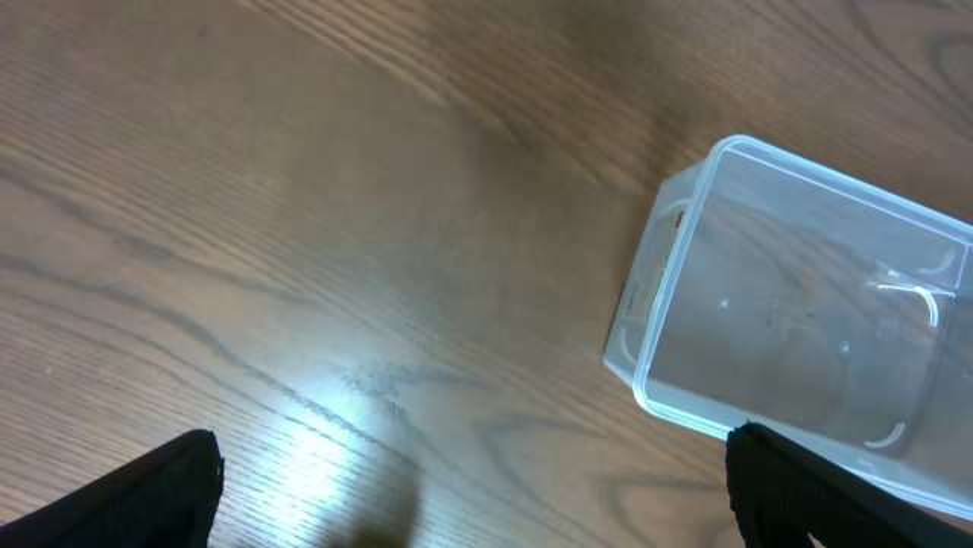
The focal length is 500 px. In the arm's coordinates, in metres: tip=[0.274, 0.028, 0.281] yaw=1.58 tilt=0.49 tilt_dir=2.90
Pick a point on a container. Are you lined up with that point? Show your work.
Container: at (792, 328)
Where the gripper would land: (439, 324)
Error right in the image ≈ 0.301 m
Error up in the image ≈ -0.004 m
Image right, in the arm's axes = (cos(yaw), sin(yaw)) = (cos(1.58), sin(1.58)) = (-0.009, 1.000)
Image up, in the arm's axes = (-sin(yaw), cos(yaw)) = (-1.000, -0.009)
Move = error right · image right + error up · image up = 0.301 · (-0.009, 1.000) + (-0.004) · (-1.000, -0.009) = (0.001, 0.301) m
New position = tip + move = (0.274, 0.028) + (0.001, 0.301) = (0.275, 0.329) m
Distance to move = √(0.001² + 0.301²) = 0.301 m
Lined up (within 0.02 m)? 0.301 ≥ 0.02, so no
